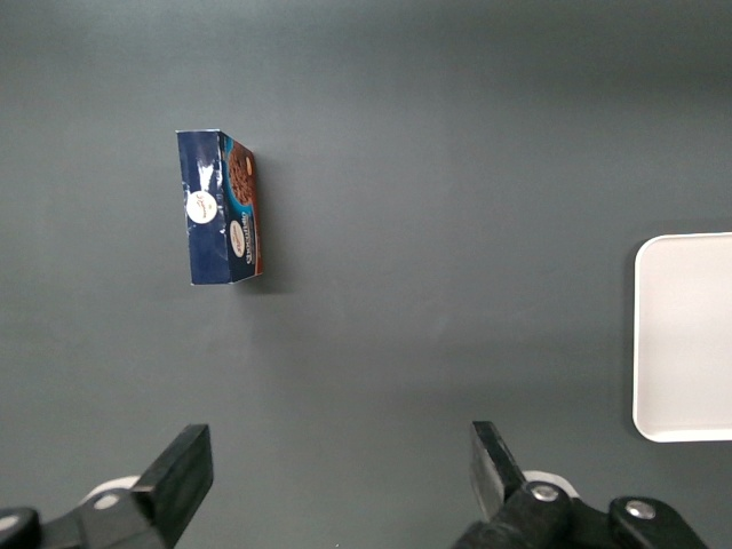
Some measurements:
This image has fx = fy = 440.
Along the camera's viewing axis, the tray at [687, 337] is 0.56 m out.
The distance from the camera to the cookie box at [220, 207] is 0.44 m.
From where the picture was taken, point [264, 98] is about 0.55 m away.
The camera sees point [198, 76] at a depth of 0.54 m.
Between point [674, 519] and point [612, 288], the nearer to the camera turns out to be point [674, 519].
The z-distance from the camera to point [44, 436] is 0.59 m.
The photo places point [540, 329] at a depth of 0.57 m.
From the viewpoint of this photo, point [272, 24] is 0.53 m away.
